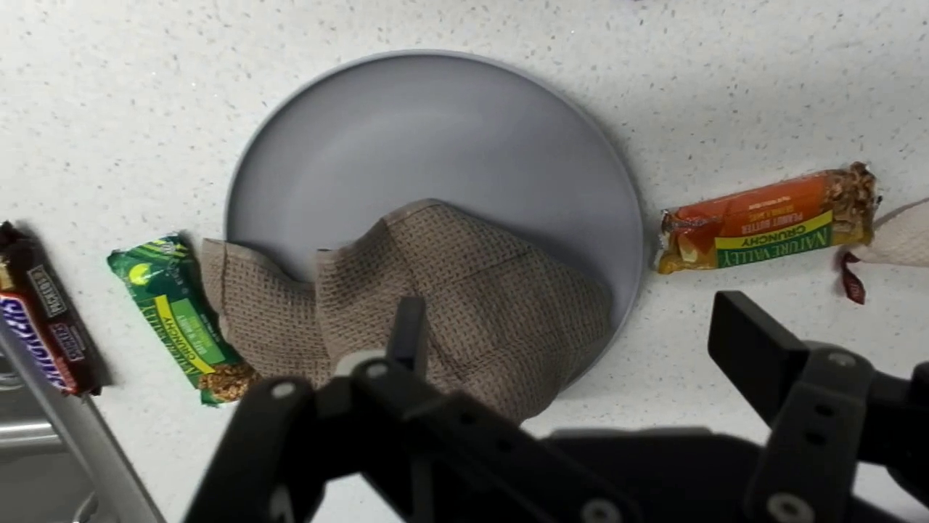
Does the green granola bar at (156, 271) sit sideways between the orange Nature Valley bar at (801, 215) and the image's right edge?
no
If I want a cropped picture showing the green granola bar at (156, 271) without the orange Nature Valley bar at (801, 215), should I cut from the left or right side?
right
